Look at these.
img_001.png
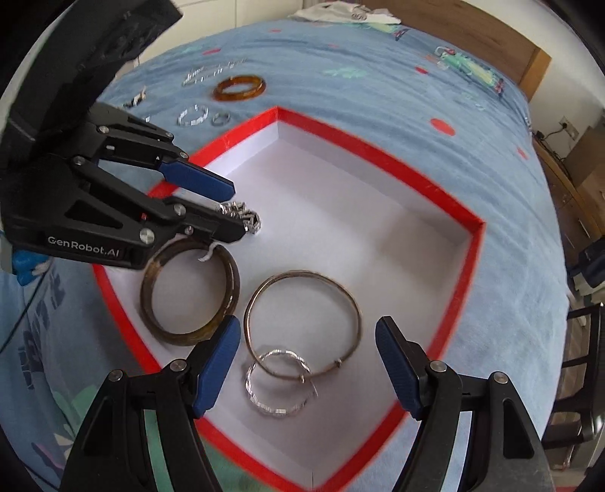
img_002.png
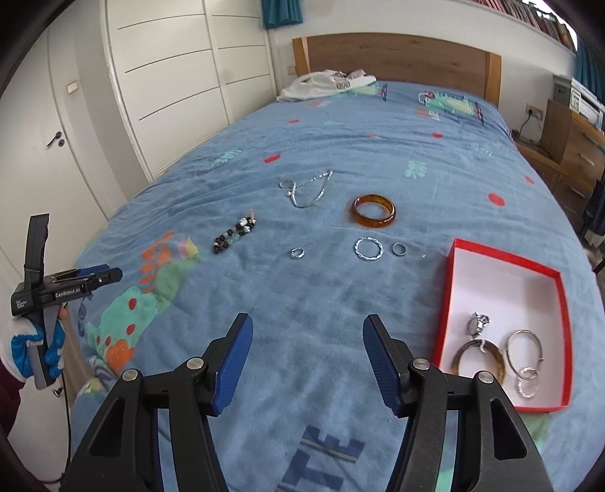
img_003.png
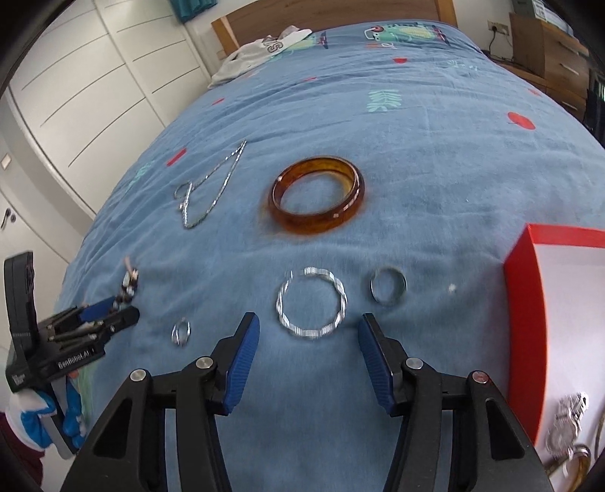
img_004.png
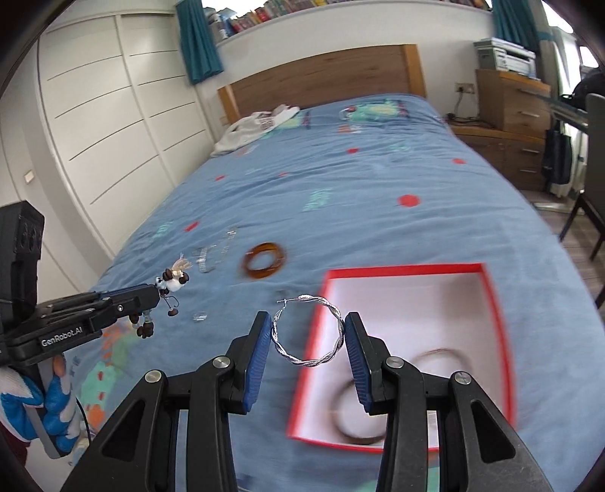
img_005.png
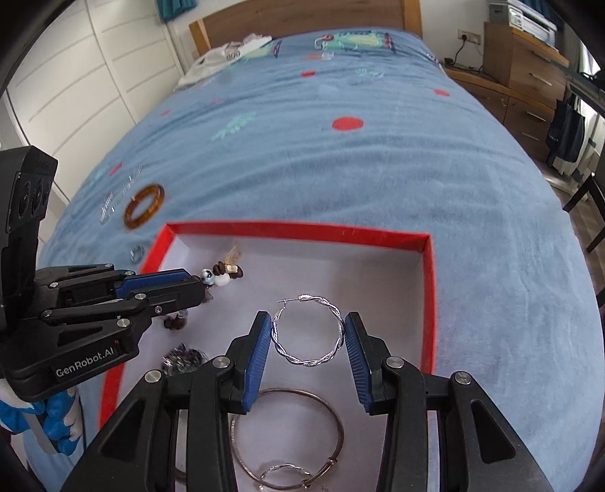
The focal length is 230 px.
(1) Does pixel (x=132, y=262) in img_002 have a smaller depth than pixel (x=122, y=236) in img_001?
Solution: no
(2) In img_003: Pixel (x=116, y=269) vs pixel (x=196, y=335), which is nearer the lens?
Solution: pixel (x=196, y=335)
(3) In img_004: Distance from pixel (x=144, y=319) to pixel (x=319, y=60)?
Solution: 1.803 m
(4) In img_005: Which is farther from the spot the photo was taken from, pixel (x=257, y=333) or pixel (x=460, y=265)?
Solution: pixel (x=460, y=265)
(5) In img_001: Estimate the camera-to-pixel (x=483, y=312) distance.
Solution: 0.142 m
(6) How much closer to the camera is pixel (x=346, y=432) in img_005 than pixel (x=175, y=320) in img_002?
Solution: 0.182 m
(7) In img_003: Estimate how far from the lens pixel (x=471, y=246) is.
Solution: 0.113 m
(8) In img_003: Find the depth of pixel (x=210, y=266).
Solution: 0.169 m
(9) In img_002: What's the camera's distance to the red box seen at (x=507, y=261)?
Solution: 0.242 m
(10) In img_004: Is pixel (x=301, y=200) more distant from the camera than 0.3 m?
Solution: yes
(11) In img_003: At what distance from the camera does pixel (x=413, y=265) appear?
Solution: 0.120 m
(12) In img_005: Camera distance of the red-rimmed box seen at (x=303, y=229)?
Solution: 0.142 m
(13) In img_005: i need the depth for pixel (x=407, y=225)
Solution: 0.169 m
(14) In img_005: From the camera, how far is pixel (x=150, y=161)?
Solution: 0.348 m
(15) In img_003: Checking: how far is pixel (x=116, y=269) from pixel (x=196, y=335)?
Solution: 0.193 m
